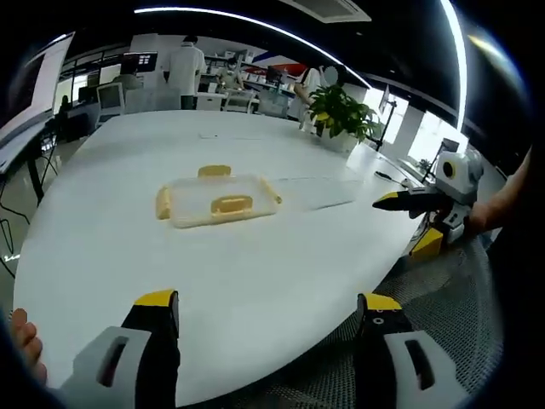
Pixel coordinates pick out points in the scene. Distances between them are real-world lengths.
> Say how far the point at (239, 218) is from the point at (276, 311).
roughly 142 millimeters
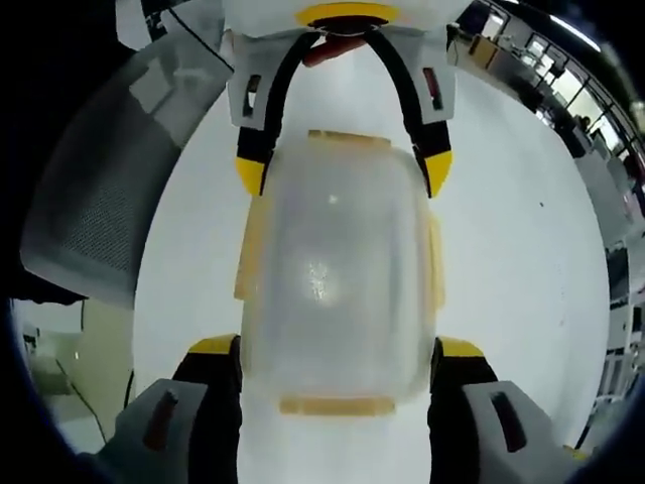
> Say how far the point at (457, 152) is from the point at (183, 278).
roughly 377 millimeters
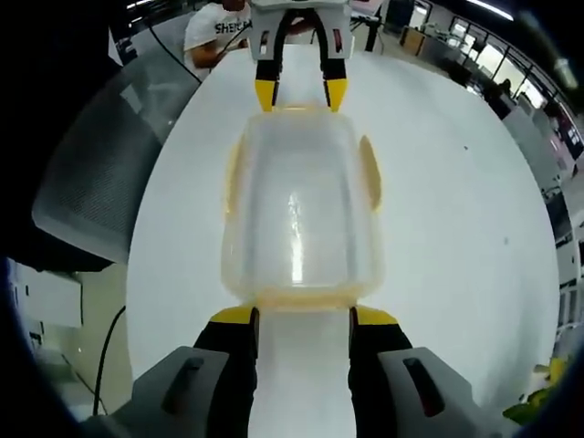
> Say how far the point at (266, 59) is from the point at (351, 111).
roughly 199 millimeters
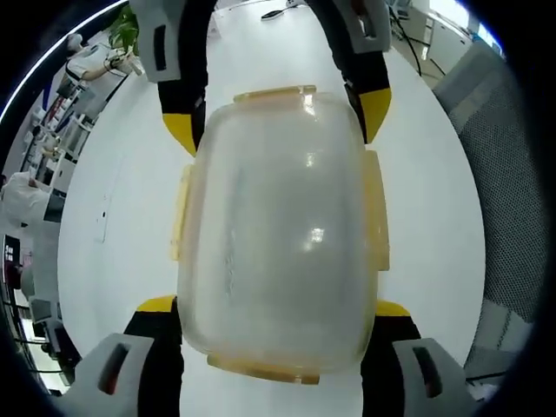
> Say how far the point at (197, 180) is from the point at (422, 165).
roughly 214 millimeters
